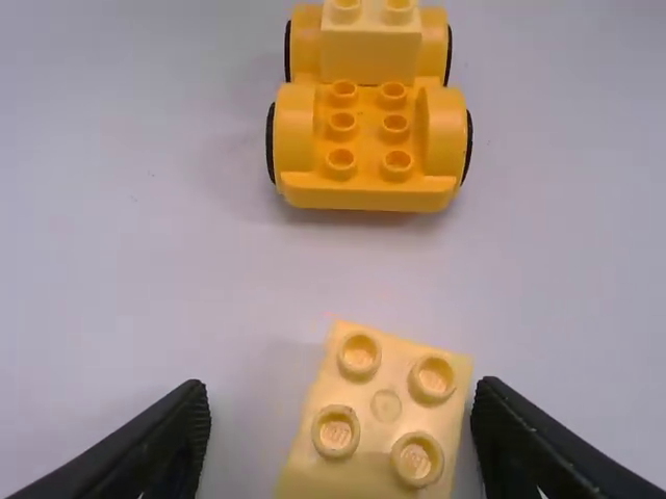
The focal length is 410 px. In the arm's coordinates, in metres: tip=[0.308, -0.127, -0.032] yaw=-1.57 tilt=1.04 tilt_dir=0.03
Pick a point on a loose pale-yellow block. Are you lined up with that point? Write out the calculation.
Loose pale-yellow block: at (385, 405)
Going straight down, the gripper lands at: (344, 400)
Gap right in the image: about 0.010 m
Gap up in the image: about -0.004 m
Image right, in the arm's axes = (cos(yaw), sin(yaw)) = (cos(-1.57), sin(-1.57)) = (0.001, -1.000)
Image up, in the arm's axes = (-sin(yaw), cos(yaw)) = (1.000, 0.001)
Move = gap right * image right + gap up * image up = 0.010 * (0.001, -1.000) + (-0.004) * (1.000, 0.001) = (-0.004, -0.010) m
New position = tip + move = (0.308, -0.127) + (-0.004, -0.010) = (0.304, -0.137) m
Length of the move = sqrt((-0.004)^2 + (-0.010)^2) = 0.011 m
Lined up (within 0.02 m)? 0.011 < 0.02, so yes
